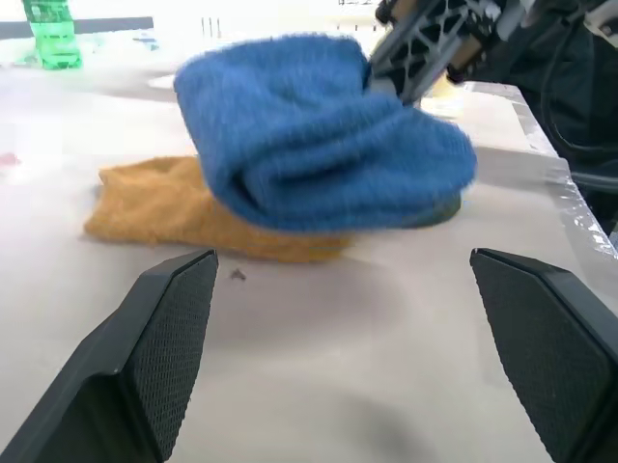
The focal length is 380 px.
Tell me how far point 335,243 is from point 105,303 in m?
0.11

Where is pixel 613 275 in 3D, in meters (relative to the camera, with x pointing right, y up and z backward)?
(0.148, -0.019, -0.180)

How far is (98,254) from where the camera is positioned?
183 mm

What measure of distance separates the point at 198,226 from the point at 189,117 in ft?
0.24

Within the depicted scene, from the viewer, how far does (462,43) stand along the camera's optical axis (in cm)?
16.5

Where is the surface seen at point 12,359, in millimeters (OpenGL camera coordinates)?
(-104, -43, -129)

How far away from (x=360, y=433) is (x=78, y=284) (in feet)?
0.44

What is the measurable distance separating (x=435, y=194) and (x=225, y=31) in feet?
2.30

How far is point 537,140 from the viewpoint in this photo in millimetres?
354

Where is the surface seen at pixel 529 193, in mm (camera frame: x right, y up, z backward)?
(149, 30, -253)

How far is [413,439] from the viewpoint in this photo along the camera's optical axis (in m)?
0.11

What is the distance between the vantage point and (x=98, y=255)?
0.599 ft

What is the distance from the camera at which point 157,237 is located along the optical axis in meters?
0.19

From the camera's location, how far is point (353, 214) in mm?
119

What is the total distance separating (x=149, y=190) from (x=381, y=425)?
0.603ft

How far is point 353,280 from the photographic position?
6.68 inches

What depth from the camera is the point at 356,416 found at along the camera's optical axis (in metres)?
0.11

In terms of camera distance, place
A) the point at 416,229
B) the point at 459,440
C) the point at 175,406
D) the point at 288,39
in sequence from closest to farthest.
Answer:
the point at 175,406, the point at 459,440, the point at 288,39, the point at 416,229

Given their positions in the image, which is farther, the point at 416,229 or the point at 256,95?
the point at 416,229

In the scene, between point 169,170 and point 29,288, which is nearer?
point 29,288

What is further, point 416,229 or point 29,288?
point 416,229

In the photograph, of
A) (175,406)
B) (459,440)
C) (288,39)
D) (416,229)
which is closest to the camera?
(175,406)

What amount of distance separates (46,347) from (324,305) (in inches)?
4.09
